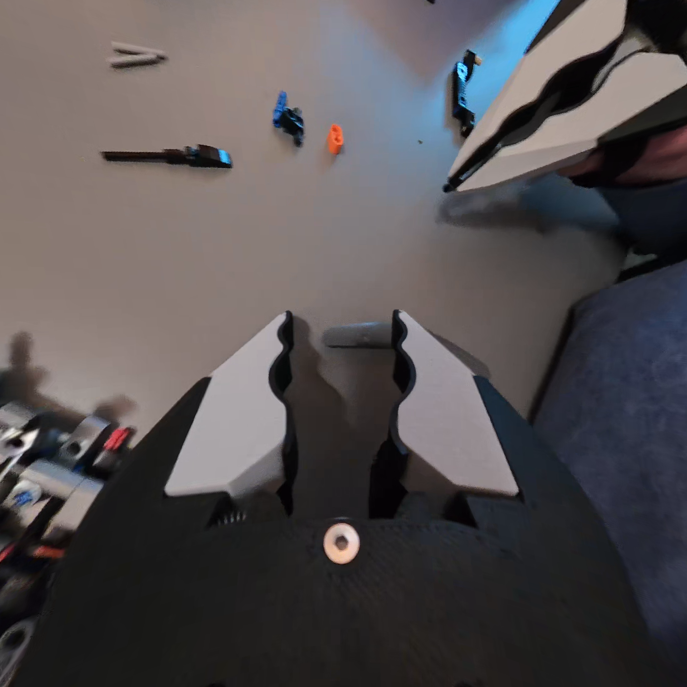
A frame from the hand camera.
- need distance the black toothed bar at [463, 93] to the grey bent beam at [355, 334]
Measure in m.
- About 0.234 meters.
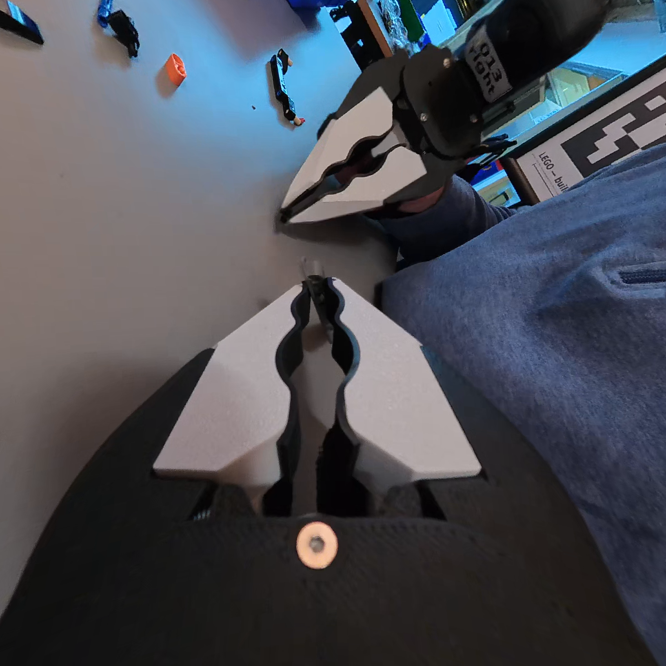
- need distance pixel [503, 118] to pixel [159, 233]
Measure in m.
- About 1.873 meters.
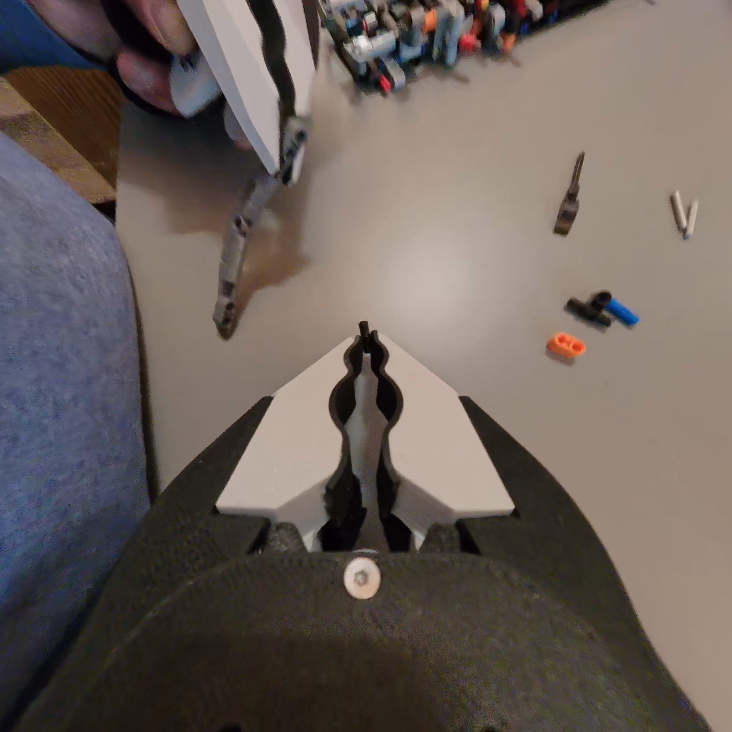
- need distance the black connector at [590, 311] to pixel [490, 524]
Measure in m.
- About 0.148 meters.
